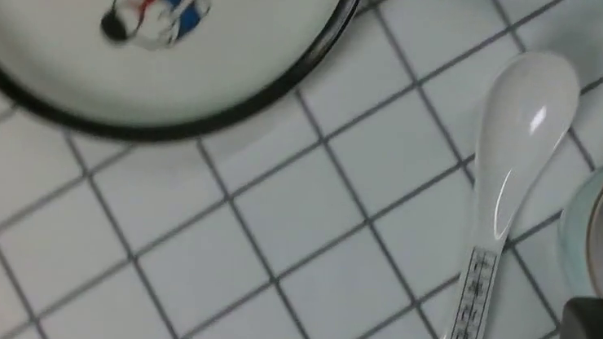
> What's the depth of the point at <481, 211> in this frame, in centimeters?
Roughly 31.0cm
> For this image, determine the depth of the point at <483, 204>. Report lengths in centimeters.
Roughly 31.0cm
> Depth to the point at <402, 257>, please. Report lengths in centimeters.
Roughly 31.3cm
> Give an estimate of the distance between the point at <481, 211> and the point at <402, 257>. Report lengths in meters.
Roughly 0.039m
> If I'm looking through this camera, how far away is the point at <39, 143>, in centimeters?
Roughly 32.2cm
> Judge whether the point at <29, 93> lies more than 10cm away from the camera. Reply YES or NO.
YES
